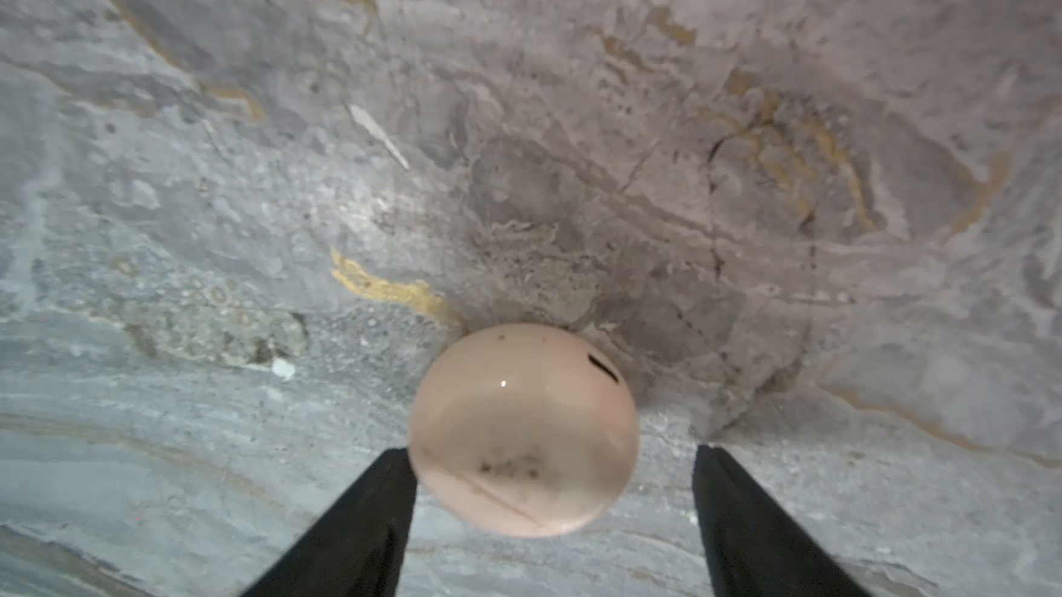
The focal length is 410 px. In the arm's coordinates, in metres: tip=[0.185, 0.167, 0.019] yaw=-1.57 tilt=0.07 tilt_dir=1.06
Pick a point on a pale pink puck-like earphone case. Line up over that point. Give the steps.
Pale pink puck-like earphone case: pixel (524, 426)
Where the gripper would land: (560, 469)
Gap right in the image ≈ -0.007 m
Gap up in the image ≈ 0.023 m
Image right, in the arm's axes = (cos(yaw), sin(yaw)) = (cos(-1.57), sin(-1.57)) = (0.001, -1.000)
Image up, in the arm's axes = (-sin(yaw), cos(yaw)) = (1.000, 0.001)
Move = gap right × image right + gap up × image up = -0.007 × (0.001, -1.000) + 0.023 × (1.000, 0.001) = (0.023, 0.007) m
Goal = tip + move = (0.185, 0.167) + (0.023, 0.007) = (0.208, 0.174) m
Length of the move = √(0.023² + 0.007²) = 0.024 m
Lined up to begin with (within 0.02 m)? 0.024 ≥ 0.02, so no
